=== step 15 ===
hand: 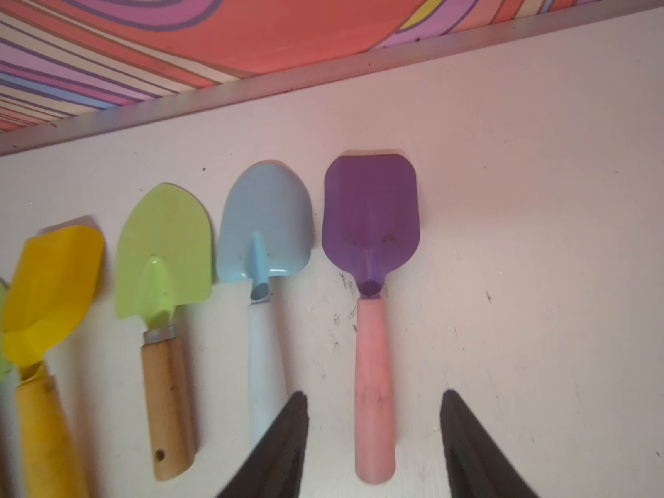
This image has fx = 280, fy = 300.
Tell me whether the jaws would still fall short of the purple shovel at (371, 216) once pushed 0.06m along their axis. yes
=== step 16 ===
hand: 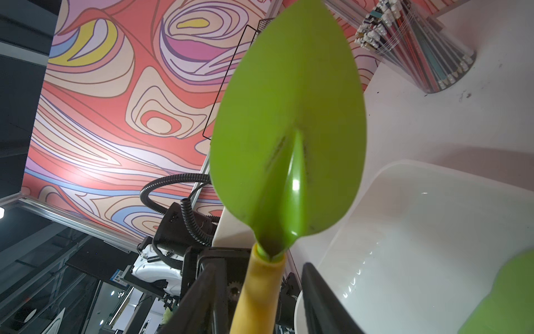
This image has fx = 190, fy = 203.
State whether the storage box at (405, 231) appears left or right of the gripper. right
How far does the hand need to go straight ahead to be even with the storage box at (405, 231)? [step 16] 0.171m
